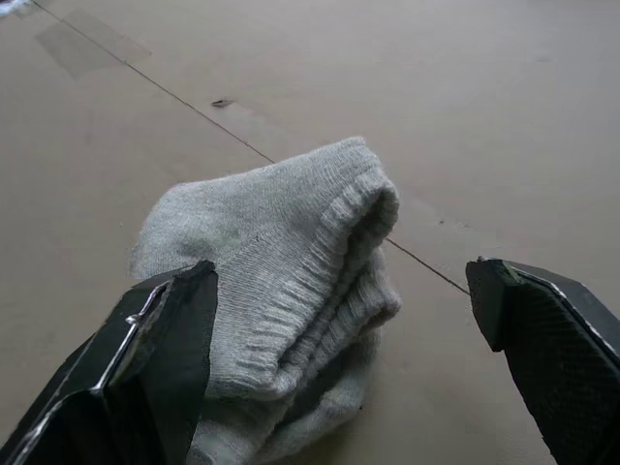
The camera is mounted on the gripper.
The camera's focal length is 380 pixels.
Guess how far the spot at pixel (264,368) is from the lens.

0.094 meters

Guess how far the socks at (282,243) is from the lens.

0.108 meters

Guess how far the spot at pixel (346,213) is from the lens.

0.098 meters

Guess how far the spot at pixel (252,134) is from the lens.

0.209 meters

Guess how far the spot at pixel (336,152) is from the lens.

0.112 meters

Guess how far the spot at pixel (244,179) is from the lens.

0.129 meters

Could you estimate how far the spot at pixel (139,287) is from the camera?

0.076 meters

